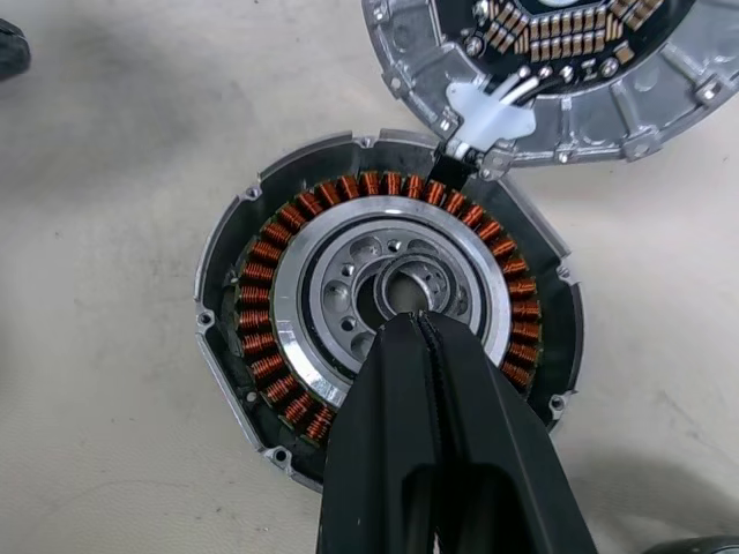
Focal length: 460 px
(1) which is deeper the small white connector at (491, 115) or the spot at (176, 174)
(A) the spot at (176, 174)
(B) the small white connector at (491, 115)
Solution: (A) the spot at (176, 174)
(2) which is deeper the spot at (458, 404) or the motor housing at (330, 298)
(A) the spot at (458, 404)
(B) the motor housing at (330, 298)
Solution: (B) the motor housing at (330, 298)
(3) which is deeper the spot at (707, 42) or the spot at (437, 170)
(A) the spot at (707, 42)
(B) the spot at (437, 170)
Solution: (B) the spot at (437, 170)
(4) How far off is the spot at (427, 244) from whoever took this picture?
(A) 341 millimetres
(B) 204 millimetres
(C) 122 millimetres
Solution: (C) 122 millimetres
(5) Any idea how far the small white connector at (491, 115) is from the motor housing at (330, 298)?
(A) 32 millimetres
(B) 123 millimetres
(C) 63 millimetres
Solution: (C) 63 millimetres
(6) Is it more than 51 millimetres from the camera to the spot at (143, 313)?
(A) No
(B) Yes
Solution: (B) Yes
